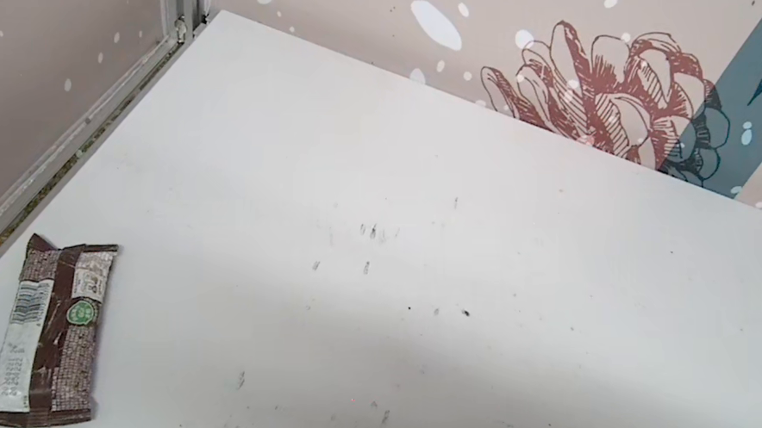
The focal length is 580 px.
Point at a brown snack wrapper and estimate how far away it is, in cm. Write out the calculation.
Position in the image: (50, 331)
Edge pixels: (31, 426), (60, 249)
Apparent span = √((60 - 31)² + (426 - 249)²) = 179 px
Real span ≈ 11.2 cm
Distance = focal length · real span / apparent span = 580 · 11.2 / 179 = 36.3 cm
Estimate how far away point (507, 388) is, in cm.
41.9
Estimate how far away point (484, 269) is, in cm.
48.3
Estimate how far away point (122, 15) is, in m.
0.57
